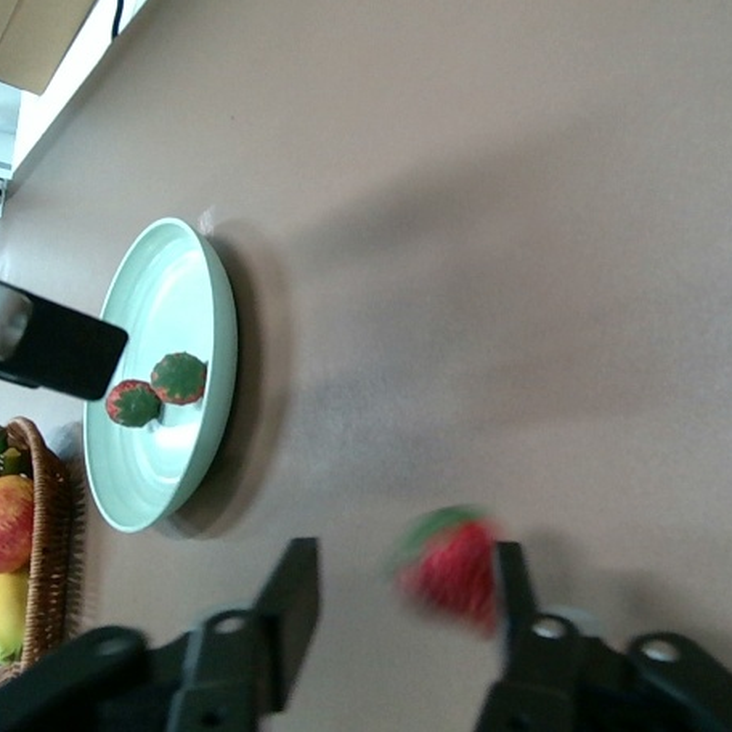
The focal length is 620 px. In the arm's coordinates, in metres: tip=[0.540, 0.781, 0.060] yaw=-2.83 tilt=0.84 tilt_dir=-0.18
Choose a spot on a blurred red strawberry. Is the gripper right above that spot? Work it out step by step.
Blurred red strawberry: pixel (453, 569)
Where the gripper would land: (443, 570)
Error right in the image ≈ 0.003 m
Error up in the image ≈ 0.000 m
Image right, in the arm's axes = (cos(yaw), sin(yaw)) = (cos(-2.83), sin(-2.83)) = (-0.952, -0.307)
Image up, in the arm's axes = (-sin(yaw), cos(yaw)) = (0.307, -0.952)
Move = error right · image right + error up · image up = 0.003 · (-0.952, -0.307) + 0.000 · (0.307, -0.952) = (-0.003, -0.001) m
Goal = tip + move = (0.540, 0.781) + (-0.003, -0.001) = (0.537, 0.780) m
Length of the move = √((-0.003)² + (-0.001)²) = 0.003 m
Lined up (within 0.02 m)? 0.003 < 0.02, so yes
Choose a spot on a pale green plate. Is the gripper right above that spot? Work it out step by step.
Pale green plate: pixel (156, 289)
Where the gripper would land: (443, 570)
Error right in the image ≈ -0.309 m
Error up in the image ≈ 0.168 m
Image right, in the arm's axes = (cos(yaw), sin(yaw)) = (cos(-2.83), sin(-2.83)) = (-0.952, -0.307)
Image up, in the arm's axes = (-sin(yaw), cos(yaw)) = (0.307, -0.952)
Move = error right · image right + error up · image up = -0.309 · (-0.952, -0.307) + 0.168 · (0.307, -0.952) = (0.346, -0.065) m
Goal = tip + move = (0.540, 0.781) + (0.346, -0.065) = (0.886, 0.716) m
Length of the move = √(0.346² + (-0.065)²) = 0.352 m
Lined up (within 0.02 m)? 0.352 ≥ 0.02, so no
